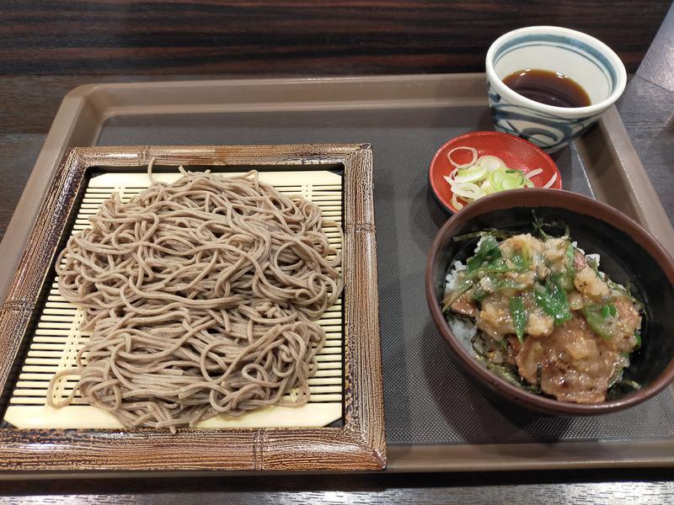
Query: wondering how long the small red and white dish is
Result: roughly 7.9 cm
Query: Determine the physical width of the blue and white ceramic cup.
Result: roughly 8.8 cm
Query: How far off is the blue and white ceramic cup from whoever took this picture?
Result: roughly 40.6 cm
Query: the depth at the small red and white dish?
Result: roughly 38.0 cm
